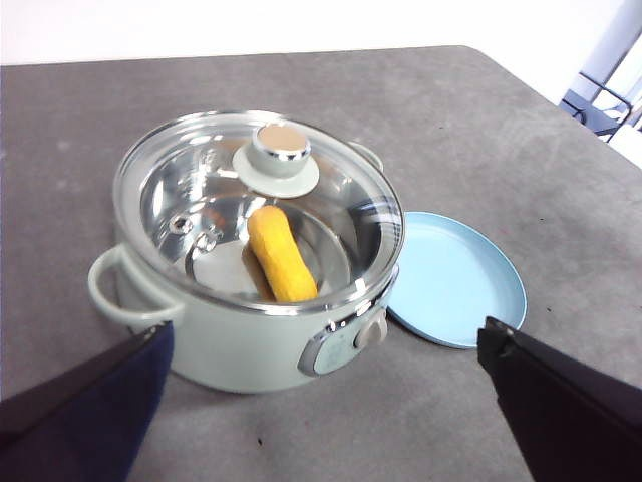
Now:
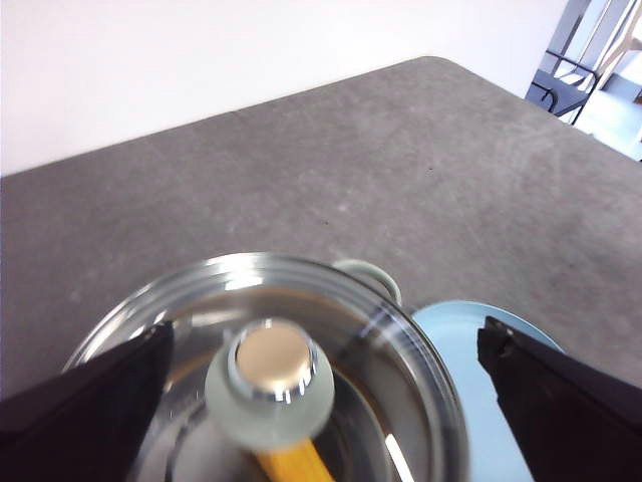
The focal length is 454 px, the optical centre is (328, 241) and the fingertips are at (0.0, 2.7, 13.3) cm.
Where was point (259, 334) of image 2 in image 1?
[276, 128]
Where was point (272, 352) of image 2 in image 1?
[282, 139]
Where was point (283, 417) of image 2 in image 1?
[280, 181]
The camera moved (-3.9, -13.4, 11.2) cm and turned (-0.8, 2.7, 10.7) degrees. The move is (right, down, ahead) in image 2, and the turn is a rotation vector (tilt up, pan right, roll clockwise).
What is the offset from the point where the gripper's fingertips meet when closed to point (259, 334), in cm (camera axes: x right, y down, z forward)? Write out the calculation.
In image 1: (276, 128)
Lens distortion: small
With the camera's turn undone = (276, 128) rotated by (0.8, -2.7, -10.7) degrees = (233, 134)
Parallax in y = 134 − 334 = -200 px
Pixels from centre = 134 − 241 = -107 px
Depth = (focal length × move down − pixels from centre × move ahead) / parallax = (454 × (-13.4) − (-107) × 11.2) / (-200) = (-6083.6 − (-1198.4)) / (-200) = -4885.2 / (-200) = 24.4 cm
Right of the camera = (x − centre x) × depth / focal length = (259 − 328) × 24.4 / 454 = -3.7 cm
Down from the camera = (y − centre y) × depth / focal length = (334 − 241) × 24.4 / 454 = 5.0 cm
From the fingertips = (right, down, depth) − fingertips = (-3.7, 5.0, 24.4) − (0.0, 2.7, 13.3) = (-3.7, 2.3, 11.1) cm
Between the fingers? no
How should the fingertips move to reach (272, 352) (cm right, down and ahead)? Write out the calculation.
In image 1: (282, 139)
Lens distortion: small
With the camera's turn undone = (282, 139) rotated by (0.8, -2.7, -10.7) degrees = (241, 144)
Parallax in y = 144 − 352 = -208 px
Pixels from centre = 144 − 241 = -97 px
Depth = (focal length × move down − pixels from centre × move ahead) / parallax = (454 × (-13.4) − (-97) × 11.2) / (-208) = (-6083.6 − (-1086.4)) / (-208) = -4997.2 / (-208) = 24.0 cm
Right of the camera = (x − centre x) × depth / focal length = (272 − 328) × 24.0 / 454 = -3.0 cm
Down from the camera = (y − centre y) × depth / focal length = (352 − 241) × 24.0 / 454 = 5.9 cm
From the fingertips = (right, down, depth) − fingertips = (-3.0, 5.9, 24.0) − (0.0, 2.7, 13.3) = (-3.0, 3.2, 10.7) cm
Between the fingers? no
